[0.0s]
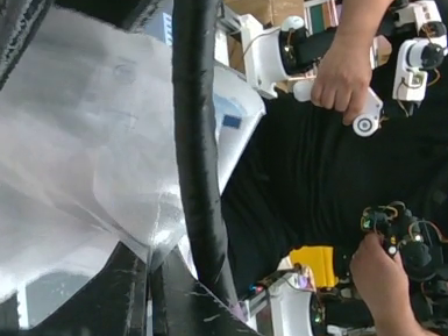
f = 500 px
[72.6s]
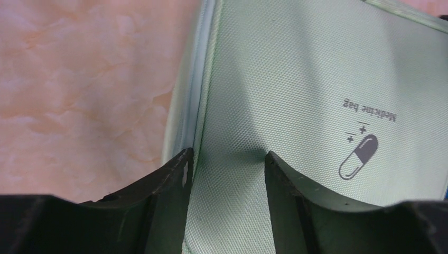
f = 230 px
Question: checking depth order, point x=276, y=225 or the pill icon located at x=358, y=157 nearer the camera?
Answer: Point x=276, y=225.

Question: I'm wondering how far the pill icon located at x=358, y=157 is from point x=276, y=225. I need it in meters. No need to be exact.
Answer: 0.11 m.

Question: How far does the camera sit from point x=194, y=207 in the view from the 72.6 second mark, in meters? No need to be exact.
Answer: 0.15 m.

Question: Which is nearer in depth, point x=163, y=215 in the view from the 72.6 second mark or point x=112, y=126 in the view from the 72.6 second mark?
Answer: Point x=163, y=215 in the view from the 72.6 second mark.

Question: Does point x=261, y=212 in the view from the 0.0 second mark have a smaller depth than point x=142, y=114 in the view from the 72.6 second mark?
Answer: No.

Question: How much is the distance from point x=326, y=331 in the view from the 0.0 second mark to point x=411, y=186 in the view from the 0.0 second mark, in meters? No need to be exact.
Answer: 0.35 m.

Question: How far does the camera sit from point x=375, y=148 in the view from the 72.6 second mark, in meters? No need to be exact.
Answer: 0.18 m.

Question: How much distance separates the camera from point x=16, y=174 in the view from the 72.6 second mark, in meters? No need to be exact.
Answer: 0.20 m.

